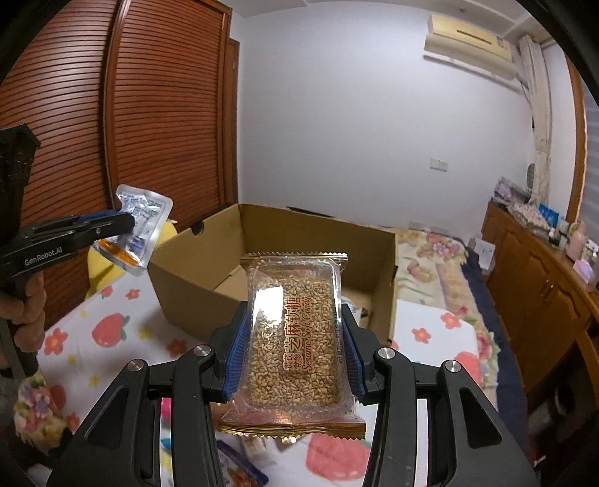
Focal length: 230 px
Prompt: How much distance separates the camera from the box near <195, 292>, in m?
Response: 0.228 meters

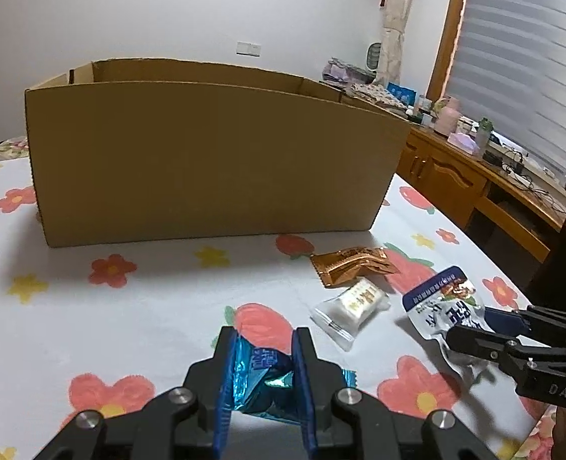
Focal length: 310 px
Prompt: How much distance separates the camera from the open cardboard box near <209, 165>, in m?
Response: 0.207 meters

